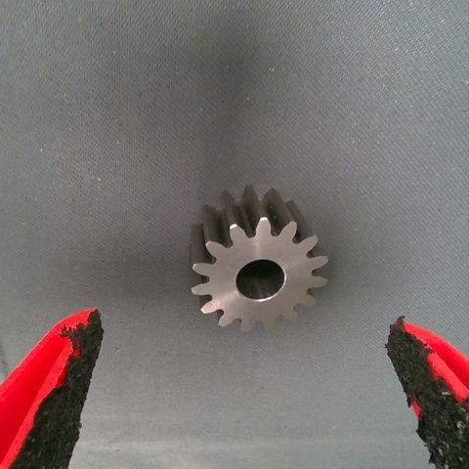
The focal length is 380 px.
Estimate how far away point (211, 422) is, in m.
0.193
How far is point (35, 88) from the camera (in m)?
0.112
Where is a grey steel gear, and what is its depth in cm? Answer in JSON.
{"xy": [253, 244], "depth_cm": 11.2}
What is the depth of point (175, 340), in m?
0.165
